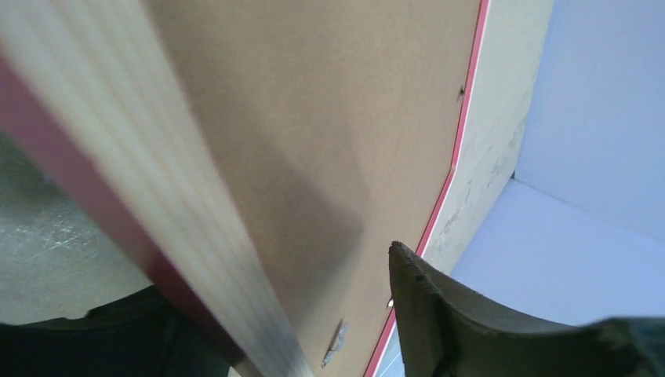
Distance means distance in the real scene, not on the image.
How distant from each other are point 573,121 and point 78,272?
0.809 m

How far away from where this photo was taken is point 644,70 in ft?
1.695

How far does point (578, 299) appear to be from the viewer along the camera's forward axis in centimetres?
79.4

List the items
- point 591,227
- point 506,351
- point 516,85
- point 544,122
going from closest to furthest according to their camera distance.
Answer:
point 506,351 < point 516,85 < point 544,122 < point 591,227

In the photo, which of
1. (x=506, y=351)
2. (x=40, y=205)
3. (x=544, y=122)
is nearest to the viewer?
(x=506, y=351)

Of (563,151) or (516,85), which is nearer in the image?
(516,85)

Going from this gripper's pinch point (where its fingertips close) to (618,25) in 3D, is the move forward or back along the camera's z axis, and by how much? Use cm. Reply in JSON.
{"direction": "forward", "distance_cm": 34.2}

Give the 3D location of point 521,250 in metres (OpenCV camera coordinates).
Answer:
(0.485, 0.154, 0.882)

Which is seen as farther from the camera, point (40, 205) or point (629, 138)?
point (629, 138)

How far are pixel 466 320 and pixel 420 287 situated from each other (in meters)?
0.027

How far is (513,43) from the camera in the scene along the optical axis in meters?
0.439

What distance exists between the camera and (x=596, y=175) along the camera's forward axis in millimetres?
751

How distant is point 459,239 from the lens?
0.731 m

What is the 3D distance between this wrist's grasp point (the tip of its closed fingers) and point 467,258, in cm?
85.9

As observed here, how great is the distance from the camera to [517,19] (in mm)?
409

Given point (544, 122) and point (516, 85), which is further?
point (544, 122)

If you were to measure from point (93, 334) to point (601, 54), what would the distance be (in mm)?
714

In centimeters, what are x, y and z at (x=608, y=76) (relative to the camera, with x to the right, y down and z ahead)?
(45.3, -19.2, 55.7)

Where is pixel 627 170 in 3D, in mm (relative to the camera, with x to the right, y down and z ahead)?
(597, -44, 685)

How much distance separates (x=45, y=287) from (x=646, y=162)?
88.5 cm

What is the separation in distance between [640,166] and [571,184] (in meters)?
0.169

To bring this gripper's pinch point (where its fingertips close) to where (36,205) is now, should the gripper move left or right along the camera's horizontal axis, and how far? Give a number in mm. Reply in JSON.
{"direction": "left", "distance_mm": 100}

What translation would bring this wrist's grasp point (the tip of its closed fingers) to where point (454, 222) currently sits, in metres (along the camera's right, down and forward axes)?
(0.225, 0.034, 0.478)

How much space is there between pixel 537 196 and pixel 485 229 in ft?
0.574

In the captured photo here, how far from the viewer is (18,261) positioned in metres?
0.123

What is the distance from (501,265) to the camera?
88.0 centimetres

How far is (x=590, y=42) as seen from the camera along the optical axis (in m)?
0.531
